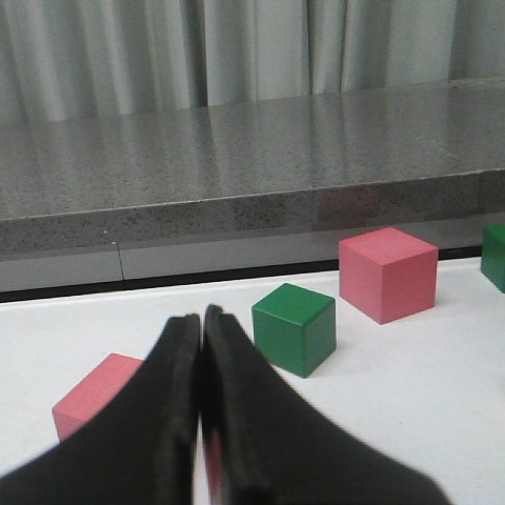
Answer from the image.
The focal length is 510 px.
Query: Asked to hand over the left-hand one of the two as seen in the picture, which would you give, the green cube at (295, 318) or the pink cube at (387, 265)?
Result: the green cube
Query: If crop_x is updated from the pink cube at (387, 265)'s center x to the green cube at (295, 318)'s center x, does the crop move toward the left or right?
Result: left
